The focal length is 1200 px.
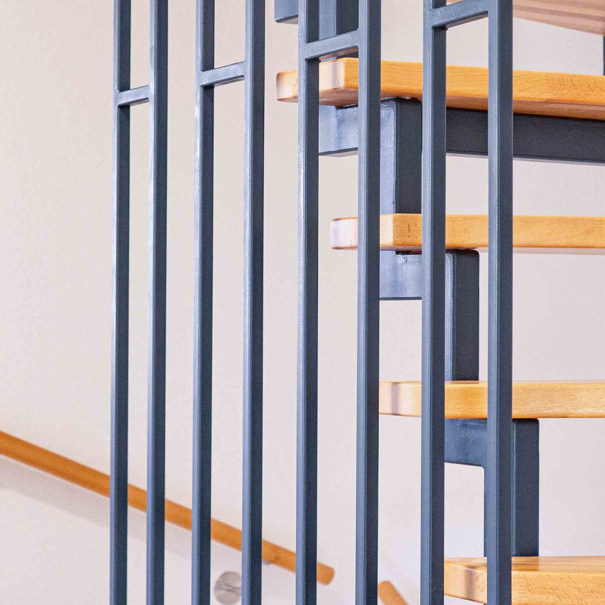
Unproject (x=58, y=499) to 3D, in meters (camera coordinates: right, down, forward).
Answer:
(-0.52, 0.42, 2.63)

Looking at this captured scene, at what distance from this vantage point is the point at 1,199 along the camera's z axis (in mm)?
2556

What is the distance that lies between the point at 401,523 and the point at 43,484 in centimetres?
87

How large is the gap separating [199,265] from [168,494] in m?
1.33

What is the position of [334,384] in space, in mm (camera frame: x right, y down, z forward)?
(79, 202, 2958)

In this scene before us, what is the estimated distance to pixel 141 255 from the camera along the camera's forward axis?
272 cm

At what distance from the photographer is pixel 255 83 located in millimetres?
1442

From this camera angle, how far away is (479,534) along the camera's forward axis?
9.15 feet

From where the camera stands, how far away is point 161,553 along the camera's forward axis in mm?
1611

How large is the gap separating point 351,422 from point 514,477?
165cm

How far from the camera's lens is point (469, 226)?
1.37m

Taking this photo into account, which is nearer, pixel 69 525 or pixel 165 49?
pixel 165 49

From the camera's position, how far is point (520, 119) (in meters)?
1.57

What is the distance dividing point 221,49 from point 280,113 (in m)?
0.21

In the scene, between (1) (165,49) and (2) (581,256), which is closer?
(1) (165,49)

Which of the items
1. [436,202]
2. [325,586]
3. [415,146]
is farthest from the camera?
[325,586]

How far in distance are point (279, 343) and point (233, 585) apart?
0.57m

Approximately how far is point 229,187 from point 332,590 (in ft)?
3.33

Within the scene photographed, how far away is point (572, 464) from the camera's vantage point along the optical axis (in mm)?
2472

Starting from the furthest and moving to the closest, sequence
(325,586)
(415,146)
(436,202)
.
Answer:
(325,586) → (415,146) → (436,202)

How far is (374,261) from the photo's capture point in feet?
4.13

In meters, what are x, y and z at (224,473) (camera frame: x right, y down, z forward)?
(-0.18, 0.40, 2.83)

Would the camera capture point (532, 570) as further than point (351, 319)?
No
